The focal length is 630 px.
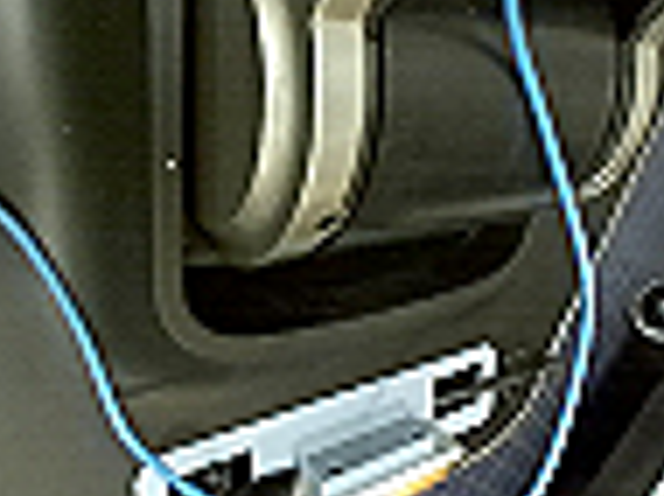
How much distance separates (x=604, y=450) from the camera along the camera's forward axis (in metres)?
1.317

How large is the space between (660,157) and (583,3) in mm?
1022

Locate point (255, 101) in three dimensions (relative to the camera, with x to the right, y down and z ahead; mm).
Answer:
(-21, -41, 177)

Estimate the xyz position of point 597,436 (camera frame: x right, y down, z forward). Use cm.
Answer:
(58.0, 41.3, 132.4)

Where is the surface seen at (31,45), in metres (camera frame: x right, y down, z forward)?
(-0.096, -0.065, 0.208)

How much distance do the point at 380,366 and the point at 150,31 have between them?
8.04 inches

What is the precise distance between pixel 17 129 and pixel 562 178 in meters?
0.188

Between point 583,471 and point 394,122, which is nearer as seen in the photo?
point 394,122

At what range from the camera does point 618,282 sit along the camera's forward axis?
116.6 cm

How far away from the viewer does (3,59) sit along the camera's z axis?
20.6 cm

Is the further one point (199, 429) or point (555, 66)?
point (199, 429)

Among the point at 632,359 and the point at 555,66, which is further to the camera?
the point at 632,359

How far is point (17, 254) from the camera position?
0.730ft

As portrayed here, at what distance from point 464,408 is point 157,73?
0.267 m

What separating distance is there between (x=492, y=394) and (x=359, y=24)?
0.282 m

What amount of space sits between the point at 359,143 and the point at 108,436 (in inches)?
6.46

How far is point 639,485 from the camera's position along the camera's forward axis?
99.2 cm

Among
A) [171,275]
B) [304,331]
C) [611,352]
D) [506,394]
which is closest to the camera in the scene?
[171,275]

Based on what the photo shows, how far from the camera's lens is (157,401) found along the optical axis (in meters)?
0.263

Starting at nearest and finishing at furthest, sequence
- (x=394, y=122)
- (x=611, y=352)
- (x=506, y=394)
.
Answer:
1. (x=394, y=122)
2. (x=506, y=394)
3. (x=611, y=352)

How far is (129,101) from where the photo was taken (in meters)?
0.206

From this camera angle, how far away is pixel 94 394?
0.249 metres

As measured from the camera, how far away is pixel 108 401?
0.780ft
